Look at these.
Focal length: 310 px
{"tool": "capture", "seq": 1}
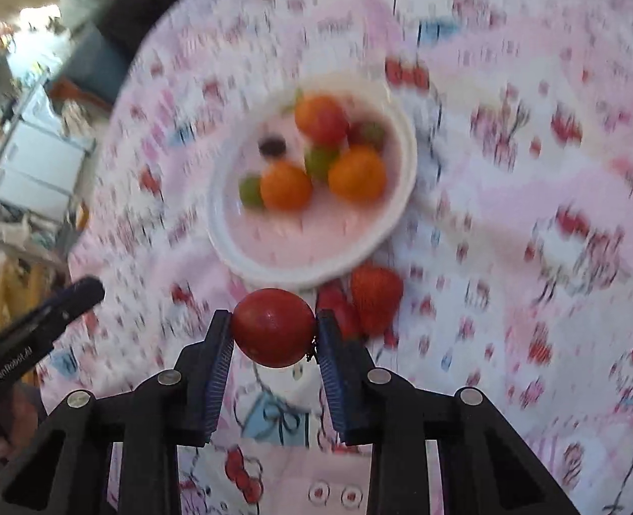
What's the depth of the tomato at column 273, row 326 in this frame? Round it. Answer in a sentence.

Measured from the camera, the tomato at column 273, row 326 is 0.11 m away.

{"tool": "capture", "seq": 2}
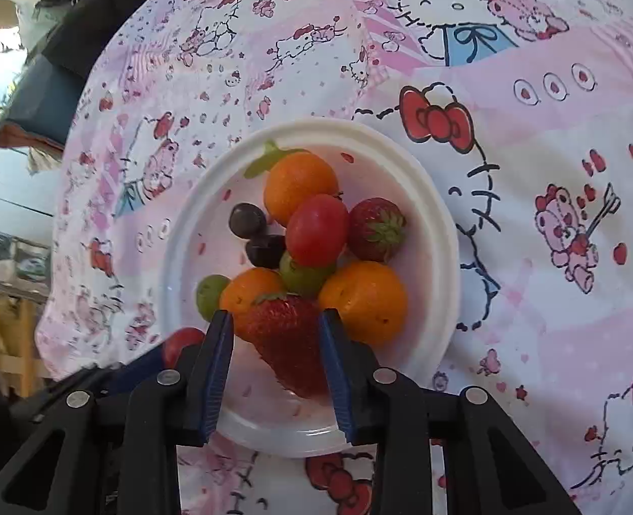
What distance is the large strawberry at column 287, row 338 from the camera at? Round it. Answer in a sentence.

The distance between the lens and the large strawberry at column 287, row 338 is 0.13 m.

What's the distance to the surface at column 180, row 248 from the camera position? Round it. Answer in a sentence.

Seen from the camera, the surface at column 180, row 248 lies at a depth of 0.22 m.

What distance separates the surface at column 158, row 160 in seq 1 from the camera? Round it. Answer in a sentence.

The depth of the surface at column 158, row 160 in seq 1 is 0.35 m.

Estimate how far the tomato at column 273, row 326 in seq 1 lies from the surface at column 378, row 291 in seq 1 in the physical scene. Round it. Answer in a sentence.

Measured in 3D, the distance from the surface at column 378, row 291 in seq 1 to the tomato at column 273, row 326 in seq 1 is 0.10 m.

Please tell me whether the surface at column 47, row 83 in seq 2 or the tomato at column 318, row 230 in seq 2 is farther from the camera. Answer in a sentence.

Depth comparison of the surface at column 47, row 83 in seq 2 and the tomato at column 318, row 230 in seq 2: the farther is the surface at column 47, row 83 in seq 2.

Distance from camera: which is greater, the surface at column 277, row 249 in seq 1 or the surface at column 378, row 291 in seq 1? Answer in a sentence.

Depth comparison of the surface at column 277, row 249 in seq 1 and the surface at column 378, row 291 in seq 1: the farther is the surface at column 277, row 249 in seq 1.

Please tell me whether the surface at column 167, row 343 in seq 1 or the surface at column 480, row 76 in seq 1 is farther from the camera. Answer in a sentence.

Ranking the surface at column 167, row 343 in seq 1 and the surface at column 480, row 76 in seq 1 by depth, the farther comes out as the surface at column 167, row 343 in seq 1.

